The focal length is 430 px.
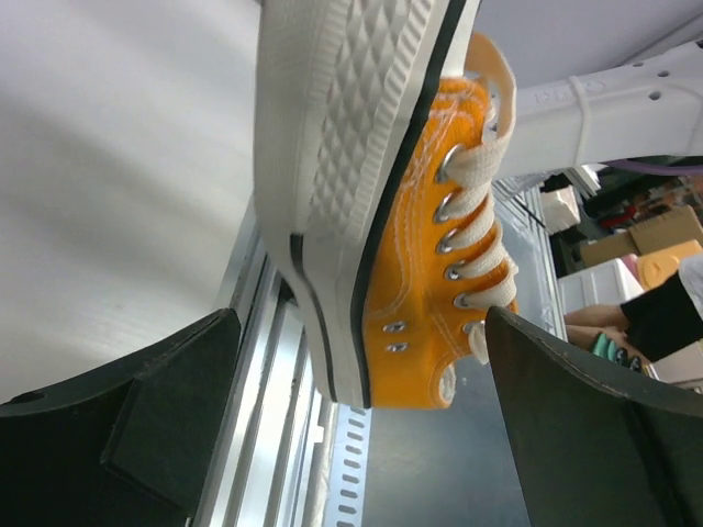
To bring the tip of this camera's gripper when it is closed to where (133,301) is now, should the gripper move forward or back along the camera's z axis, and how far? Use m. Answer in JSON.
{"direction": "forward", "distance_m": 0.134}

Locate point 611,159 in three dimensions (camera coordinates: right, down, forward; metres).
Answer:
(0.188, -0.077, 0.314)

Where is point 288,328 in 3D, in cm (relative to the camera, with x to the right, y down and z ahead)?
(-5.8, 5.5, 36.3)

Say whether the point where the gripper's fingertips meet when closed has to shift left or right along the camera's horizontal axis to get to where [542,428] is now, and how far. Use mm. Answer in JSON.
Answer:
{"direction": "right", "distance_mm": 44}

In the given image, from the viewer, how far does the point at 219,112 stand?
0.398m

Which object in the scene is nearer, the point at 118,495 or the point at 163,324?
the point at 118,495

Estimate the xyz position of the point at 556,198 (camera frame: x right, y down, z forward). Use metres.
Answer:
(1.384, -0.459, 2.963)

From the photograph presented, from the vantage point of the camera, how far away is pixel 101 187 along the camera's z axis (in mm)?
295

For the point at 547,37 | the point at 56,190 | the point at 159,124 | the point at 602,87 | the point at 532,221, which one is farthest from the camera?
the point at 532,221

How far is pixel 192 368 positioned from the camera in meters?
0.112

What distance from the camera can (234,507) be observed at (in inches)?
11.05

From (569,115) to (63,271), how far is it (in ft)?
1.136

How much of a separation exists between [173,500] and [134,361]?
0.115 ft

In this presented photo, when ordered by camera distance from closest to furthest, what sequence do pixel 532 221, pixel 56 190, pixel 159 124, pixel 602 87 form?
pixel 56 190
pixel 602 87
pixel 159 124
pixel 532 221

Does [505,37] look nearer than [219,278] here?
No

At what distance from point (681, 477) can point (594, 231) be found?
4.603 meters

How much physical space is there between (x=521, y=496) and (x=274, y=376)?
35.9cm

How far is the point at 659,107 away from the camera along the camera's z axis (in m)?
0.279

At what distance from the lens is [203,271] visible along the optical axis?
328mm

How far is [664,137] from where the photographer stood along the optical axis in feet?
0.955

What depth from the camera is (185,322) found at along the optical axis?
30.3 centimetres

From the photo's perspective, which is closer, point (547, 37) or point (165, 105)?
point (165, 105)

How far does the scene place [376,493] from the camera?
36.0 cm

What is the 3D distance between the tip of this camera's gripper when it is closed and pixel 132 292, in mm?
203

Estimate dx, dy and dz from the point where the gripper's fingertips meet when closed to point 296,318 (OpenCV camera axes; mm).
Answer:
(-54, 28, 223)

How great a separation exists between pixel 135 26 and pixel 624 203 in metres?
4.752

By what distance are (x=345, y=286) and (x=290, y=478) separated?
0.767ft
